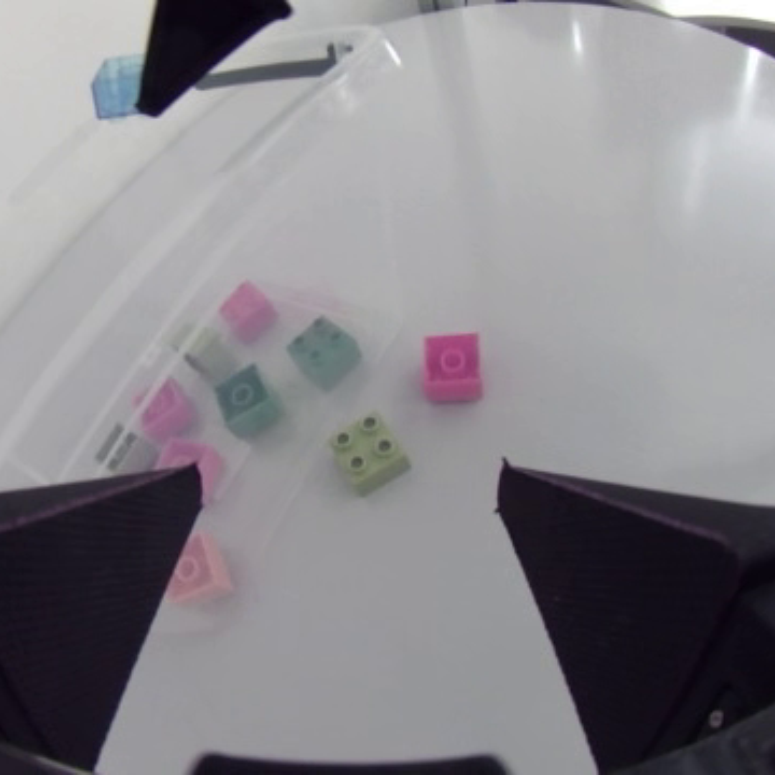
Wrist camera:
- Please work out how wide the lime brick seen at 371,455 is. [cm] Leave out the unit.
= 3.0
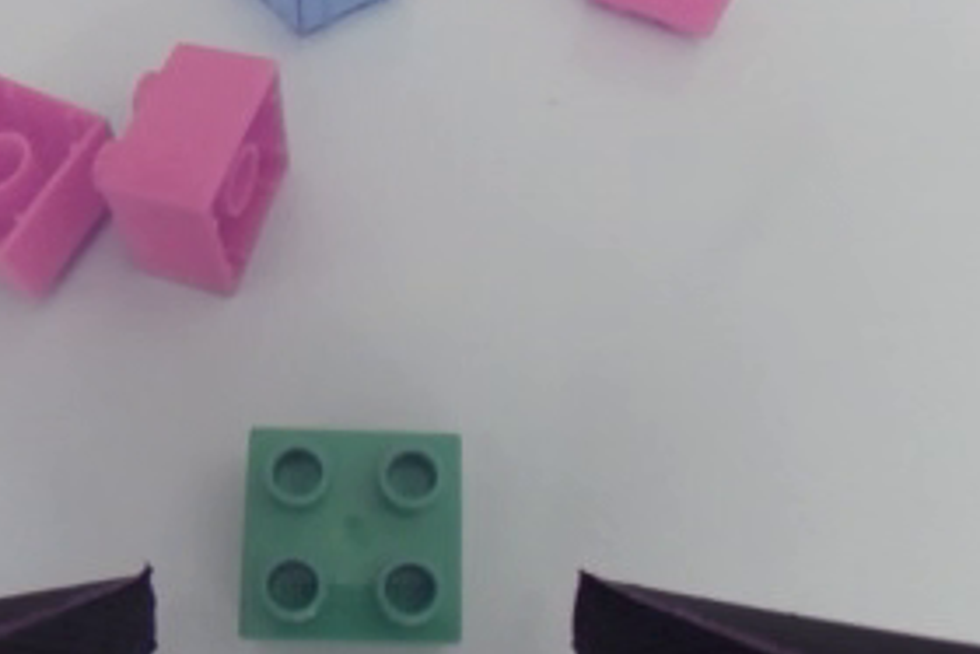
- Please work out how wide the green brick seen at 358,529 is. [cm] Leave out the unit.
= 3.1
